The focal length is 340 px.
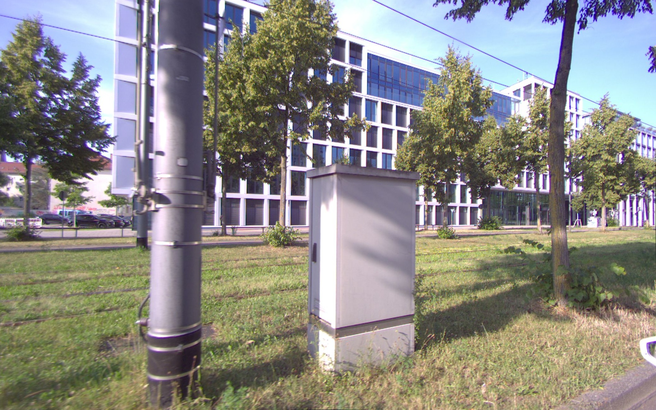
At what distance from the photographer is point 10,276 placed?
7025mm

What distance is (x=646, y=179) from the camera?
33.0 m

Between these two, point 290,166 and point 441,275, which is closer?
point 441,275

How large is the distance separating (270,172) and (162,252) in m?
12.8

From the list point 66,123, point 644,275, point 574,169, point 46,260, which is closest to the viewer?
point 644,275

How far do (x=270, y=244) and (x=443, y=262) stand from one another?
23.5 feet

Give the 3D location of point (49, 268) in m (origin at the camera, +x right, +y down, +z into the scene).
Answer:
(-7.01, 1.45, 8.39)

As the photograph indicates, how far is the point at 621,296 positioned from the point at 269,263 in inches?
289

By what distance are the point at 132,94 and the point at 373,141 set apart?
45459 mm

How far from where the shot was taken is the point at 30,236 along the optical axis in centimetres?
1863

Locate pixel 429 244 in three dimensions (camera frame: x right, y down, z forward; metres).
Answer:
(4.37, 1.58, 14.88)

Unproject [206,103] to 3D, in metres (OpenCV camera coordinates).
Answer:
(-0.91, -0.73, 2.45)

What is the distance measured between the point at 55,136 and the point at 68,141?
1058mm

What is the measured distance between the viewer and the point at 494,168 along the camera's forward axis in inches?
1576

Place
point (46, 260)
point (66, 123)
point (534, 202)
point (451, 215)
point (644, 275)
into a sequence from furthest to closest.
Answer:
1. point (451, 215)
2. point (534, 202)
3. point (66, 123)
4. point (46, 260)
5. point (644, 275)

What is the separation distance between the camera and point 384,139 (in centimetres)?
4766

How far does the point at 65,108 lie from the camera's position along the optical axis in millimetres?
19114

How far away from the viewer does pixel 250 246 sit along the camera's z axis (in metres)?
13.1

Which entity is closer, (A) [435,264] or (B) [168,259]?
(A) [435,264]

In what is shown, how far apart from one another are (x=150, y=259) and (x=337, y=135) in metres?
8.75

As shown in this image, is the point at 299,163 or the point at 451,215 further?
the point at 451,215

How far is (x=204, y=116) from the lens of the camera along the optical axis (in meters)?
2.44

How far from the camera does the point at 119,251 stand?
10.6 metres
